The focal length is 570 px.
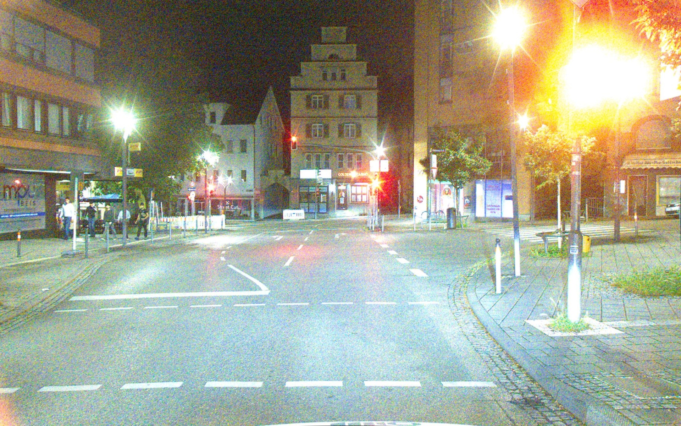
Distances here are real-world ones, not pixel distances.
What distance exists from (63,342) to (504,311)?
5.81 m

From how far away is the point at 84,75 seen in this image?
29265 mm

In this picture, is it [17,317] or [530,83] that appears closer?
[17,317]

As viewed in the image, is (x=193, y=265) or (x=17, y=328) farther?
(x=193, y=265)

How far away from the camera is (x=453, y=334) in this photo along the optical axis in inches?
275

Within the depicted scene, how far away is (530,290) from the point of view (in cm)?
991

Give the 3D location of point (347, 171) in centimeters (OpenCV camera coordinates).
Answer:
(9, -399, 6241)

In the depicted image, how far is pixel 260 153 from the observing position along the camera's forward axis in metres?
62.9

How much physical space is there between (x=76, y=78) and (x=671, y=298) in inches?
1107

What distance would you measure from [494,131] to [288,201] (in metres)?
40.2

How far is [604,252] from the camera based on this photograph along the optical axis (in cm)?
1499

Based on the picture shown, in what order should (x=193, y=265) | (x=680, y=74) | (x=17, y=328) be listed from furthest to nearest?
(x=193, y=265) > (x=17, y=328) > (x=680, y=74)

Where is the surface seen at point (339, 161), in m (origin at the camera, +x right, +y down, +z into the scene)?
(-0.69, -4.98, 62.71)

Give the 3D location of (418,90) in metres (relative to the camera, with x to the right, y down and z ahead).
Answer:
(5.26, -8.26, 41.64)

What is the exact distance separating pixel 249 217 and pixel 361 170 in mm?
13061

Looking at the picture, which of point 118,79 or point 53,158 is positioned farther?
point 118,79

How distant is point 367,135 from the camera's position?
6217cm

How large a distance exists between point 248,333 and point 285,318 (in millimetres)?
899

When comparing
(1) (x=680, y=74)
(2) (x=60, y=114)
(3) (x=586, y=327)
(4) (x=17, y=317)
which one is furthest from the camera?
(2) (x=60, y=114)

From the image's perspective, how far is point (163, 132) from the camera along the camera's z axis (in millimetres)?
32835

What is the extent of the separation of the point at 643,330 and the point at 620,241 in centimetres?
1196

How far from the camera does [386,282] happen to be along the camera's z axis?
11495 mm

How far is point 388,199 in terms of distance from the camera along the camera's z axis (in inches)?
3062
